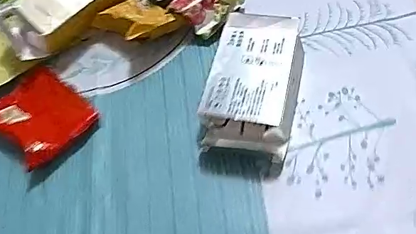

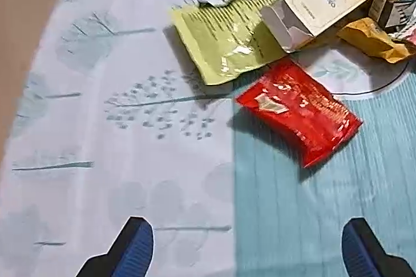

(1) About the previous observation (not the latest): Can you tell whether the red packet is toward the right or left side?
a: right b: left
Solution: b
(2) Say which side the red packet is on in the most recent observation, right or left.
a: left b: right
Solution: b
